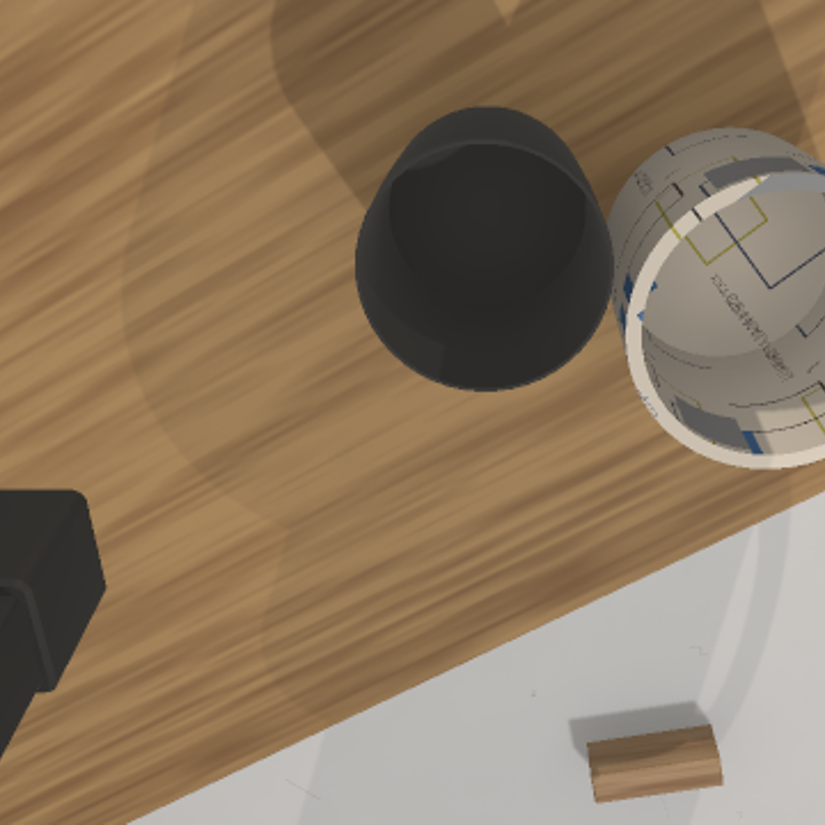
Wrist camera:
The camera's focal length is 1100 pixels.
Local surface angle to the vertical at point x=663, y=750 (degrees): 0
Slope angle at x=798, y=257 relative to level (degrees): 0
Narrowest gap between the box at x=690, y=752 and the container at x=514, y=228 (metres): 0.19
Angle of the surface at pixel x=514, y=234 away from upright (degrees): 90
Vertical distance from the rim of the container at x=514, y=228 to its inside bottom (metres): 0.07
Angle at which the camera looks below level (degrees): 67
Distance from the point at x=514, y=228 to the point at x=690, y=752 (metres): 0.22
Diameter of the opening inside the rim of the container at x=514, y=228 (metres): 0.07
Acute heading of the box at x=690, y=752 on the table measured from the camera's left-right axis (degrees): 12
